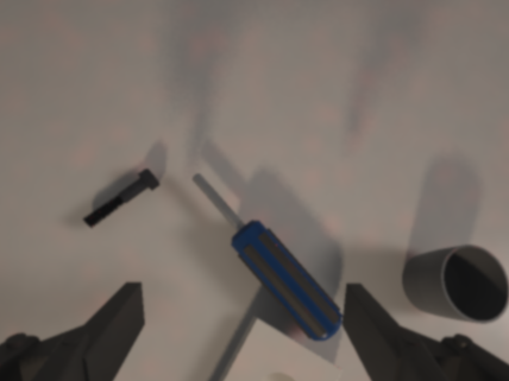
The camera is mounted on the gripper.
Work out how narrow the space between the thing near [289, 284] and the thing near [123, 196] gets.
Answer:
Roughly 2.0 cm.
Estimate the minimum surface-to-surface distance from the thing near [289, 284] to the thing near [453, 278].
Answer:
Roughly 5.1 cm.
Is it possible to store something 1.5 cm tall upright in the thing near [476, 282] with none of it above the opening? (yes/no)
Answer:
Yes.
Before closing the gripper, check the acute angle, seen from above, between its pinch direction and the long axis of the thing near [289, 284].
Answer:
Roughly 48°.
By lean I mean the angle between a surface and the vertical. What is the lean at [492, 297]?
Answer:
Roughly 1°.
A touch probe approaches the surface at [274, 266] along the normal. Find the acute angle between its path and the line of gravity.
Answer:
Roughly 7°.
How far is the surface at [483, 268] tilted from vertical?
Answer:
Roughly 1°.
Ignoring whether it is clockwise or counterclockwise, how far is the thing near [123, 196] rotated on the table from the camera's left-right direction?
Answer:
Roughly 42°.
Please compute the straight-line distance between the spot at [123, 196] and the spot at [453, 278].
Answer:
Roughly 21.8 cm.
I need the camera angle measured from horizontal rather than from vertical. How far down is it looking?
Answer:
Roughly 70°.
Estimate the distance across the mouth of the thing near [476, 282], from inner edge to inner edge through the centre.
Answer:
Roughly 4.0 cm.
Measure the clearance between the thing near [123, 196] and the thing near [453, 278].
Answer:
Roughly 16.7 cm.
